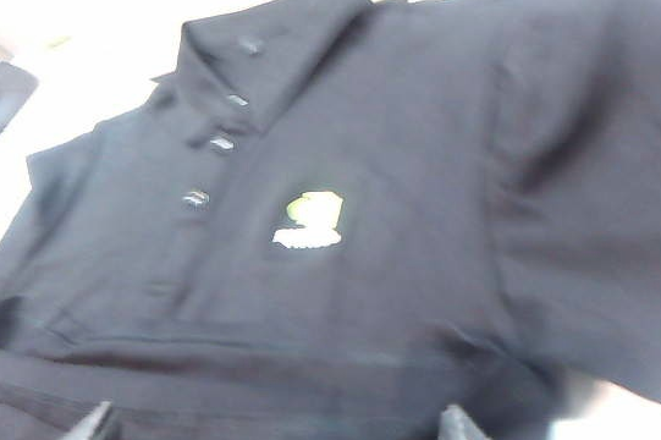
(1) how far forward must the claw go to be level with the T-shirt near column 254, row 356
In m, please. Answer in JSON.
Solution: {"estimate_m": 0.140}
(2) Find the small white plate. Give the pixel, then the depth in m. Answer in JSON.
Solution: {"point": null, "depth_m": null}
